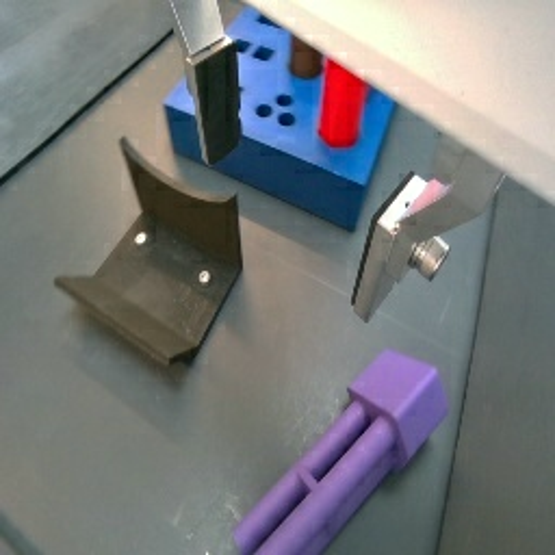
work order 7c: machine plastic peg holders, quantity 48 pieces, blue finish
Q1. Is point (458, 172) more in the foreground than the dark fixture at pixel (152, 282)?
A1. yes

Q2. Could you work out the distance between point (265, 389) and the dark fixture at pixel (152, 282), in cm?
A2. 12.9

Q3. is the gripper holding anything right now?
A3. no, its jaws are open and there's nothing between them.

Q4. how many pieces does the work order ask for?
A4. it asks for 48 pieces.

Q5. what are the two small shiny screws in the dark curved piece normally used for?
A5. screws like those are used to fasten a part in place.

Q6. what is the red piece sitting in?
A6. the blue block with holes

Q7. What's the distance from my viewpoint to point (328, 488), in cm?
A7. 20.3

